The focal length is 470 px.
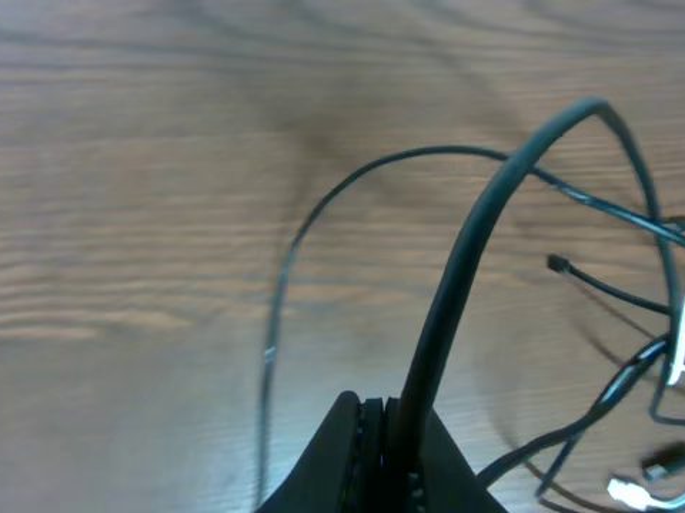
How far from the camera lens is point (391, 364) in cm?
33.7

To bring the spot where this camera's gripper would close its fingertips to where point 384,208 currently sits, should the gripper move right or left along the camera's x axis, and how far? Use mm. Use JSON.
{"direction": "right", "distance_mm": 25}

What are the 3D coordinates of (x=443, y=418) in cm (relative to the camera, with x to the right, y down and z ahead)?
(7.4, 11.8, 33.2)

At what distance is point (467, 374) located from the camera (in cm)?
33.7

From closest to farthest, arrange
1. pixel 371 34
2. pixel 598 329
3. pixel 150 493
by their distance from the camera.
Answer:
pixel 150 493 → pixel 598 329 → pixel 371 34

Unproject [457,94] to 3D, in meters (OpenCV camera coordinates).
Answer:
(0.094, -0.133, 0.372)

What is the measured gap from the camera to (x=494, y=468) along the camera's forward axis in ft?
1.074

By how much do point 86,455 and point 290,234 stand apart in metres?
0.202

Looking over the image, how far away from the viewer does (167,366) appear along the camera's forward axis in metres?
0.334

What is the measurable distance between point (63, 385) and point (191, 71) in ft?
0.805

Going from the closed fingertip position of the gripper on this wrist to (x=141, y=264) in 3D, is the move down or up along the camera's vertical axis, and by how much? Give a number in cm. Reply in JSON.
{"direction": "up", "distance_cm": 2.8}

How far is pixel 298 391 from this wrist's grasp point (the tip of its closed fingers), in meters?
0.249

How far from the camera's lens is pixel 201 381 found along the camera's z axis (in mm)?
333

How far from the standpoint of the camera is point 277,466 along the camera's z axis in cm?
32.5

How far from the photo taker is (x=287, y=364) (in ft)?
1.102

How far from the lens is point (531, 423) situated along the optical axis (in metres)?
0.332

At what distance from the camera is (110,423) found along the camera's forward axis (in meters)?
0.327

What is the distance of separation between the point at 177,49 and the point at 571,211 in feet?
1.104

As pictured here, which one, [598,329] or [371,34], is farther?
[371,34]

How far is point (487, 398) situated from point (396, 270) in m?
0.117

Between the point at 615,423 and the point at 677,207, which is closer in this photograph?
the point at 615,423

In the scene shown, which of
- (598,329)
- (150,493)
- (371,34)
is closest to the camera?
(150,493)

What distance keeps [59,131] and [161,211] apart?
0.097 m

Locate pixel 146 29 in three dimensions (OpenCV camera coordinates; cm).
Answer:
(-15.2, -17.7, 37.3)

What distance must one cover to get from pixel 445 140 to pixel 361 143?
68 millimetres

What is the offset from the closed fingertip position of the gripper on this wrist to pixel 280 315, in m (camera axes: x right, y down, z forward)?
(-0.052, 0.009, 0.246)

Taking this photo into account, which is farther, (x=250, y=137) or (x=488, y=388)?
(x=250, y=137)
